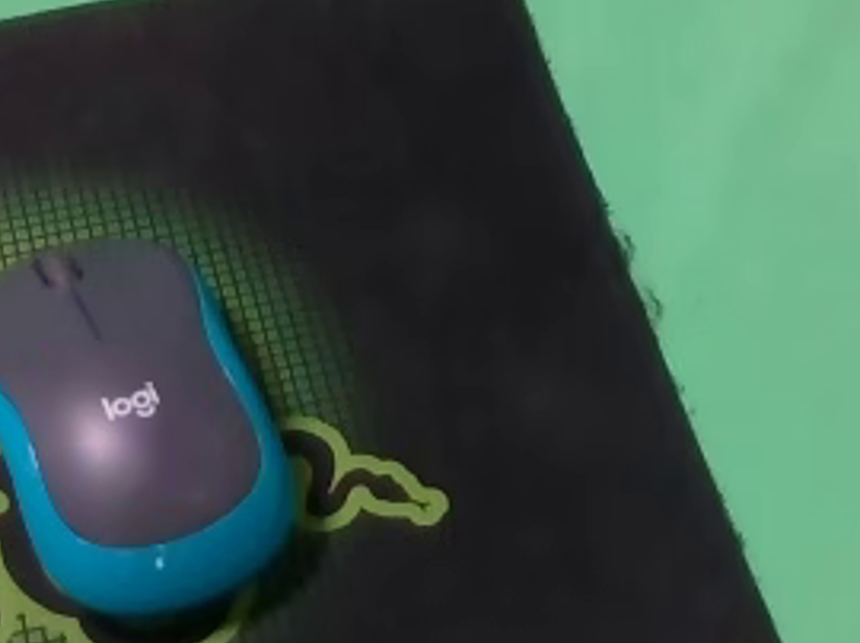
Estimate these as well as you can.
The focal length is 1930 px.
The physical width of the mouse comes out to 51 mm.
